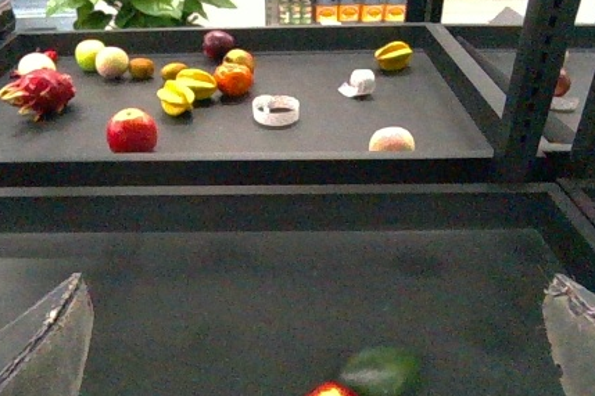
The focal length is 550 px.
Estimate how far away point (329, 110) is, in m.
1.208
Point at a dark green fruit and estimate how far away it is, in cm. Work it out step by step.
Position in the image: (377, 373)
Endpoints: (340, 375), (419, 375)
Apparent size = 419 - 340 = 79 px
Physical size ~ 8.6 cm
Depth = focal length * physical size / apparent size = 550 * 8.6 / 79 = 59.9 cm
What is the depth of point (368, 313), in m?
0.707
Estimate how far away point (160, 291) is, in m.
0.750
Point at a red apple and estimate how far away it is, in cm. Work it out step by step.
Position in the image: (131, 130)
Endpoints: (107, 130), (157, 130)
Apparent size = 157 - 107 = 50 px
Physical size ~ 9.2 cm
Depth = focal length * physical size / apparent size = 550 * 9.2 / 50 = 101.2 cm
